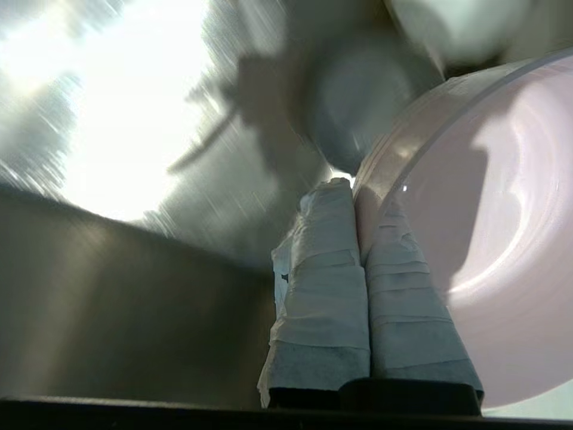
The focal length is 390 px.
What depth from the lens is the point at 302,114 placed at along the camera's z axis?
331mm

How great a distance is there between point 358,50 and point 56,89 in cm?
23.4

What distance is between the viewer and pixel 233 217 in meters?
0.346

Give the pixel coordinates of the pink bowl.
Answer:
(529, 227)

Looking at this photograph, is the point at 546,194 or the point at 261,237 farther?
the point at 261,237

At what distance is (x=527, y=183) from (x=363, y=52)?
201 mm

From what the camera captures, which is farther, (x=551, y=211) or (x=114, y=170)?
(x=114, y=170)

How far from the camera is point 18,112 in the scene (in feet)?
0.951

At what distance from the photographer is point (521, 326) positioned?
16.6 centimetres

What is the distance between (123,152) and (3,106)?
0.269 feet

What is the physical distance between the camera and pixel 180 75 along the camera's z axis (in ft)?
1.000

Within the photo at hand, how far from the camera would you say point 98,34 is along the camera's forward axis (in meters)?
0.282

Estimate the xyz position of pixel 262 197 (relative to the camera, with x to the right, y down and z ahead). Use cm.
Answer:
(-2.1, -1.5, 34.7)

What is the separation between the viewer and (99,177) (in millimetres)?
316

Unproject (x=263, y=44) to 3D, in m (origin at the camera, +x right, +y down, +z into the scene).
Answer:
(-0.018, -0.136, 0.306)

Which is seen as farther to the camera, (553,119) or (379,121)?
(379,121)

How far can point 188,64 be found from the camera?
0.993 ft

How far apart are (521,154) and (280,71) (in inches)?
8.31
